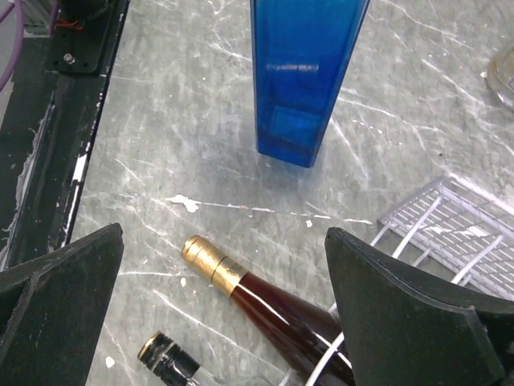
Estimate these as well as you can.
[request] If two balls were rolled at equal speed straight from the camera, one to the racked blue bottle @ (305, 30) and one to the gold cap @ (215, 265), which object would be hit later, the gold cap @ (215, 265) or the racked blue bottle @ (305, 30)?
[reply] the gold cap
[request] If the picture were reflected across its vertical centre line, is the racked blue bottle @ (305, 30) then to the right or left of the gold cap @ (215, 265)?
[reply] left
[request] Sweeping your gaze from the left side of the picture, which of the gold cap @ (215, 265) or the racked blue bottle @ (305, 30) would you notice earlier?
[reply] the gold cap
